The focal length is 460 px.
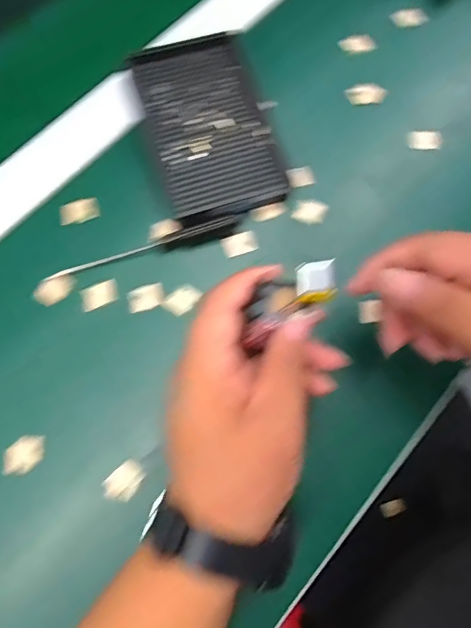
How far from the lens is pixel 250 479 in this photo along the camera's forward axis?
228 mm

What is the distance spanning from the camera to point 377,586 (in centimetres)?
43.7

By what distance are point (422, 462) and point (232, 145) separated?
1.126 ft

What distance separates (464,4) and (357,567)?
50.8 cm

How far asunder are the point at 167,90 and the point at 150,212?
0.091 meters

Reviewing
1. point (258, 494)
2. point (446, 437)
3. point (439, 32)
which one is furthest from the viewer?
point (446, 437)

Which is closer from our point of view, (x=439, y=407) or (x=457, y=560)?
(x=439, y=407)

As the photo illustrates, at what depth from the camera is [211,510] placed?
0.224m

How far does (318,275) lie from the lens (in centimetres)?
25.0

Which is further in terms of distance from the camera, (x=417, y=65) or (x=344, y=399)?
(x=417, y=65)

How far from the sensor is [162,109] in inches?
13.07

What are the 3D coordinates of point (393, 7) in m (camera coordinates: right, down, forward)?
(0.140, -0.272, 0.397)

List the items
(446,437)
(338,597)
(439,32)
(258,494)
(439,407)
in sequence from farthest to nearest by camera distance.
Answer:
(446,437) → (338,597) → (439,32) → (439,407) → (258,494)

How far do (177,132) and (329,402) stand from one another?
22.4 cm

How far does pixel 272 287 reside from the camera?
25.4 centimetres

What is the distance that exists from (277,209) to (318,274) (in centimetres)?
10.1

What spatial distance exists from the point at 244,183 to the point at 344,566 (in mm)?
360

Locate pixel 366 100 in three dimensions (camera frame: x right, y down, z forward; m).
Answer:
(0.104, -0.171, 0.362)

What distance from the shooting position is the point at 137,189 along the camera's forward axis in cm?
33.9

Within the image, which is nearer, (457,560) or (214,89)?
(214,89)

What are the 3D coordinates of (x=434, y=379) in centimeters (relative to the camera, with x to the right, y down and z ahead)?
(13.2, 4.3, 31.6)

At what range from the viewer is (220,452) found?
22.9 centimetres

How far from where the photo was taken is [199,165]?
0.324m
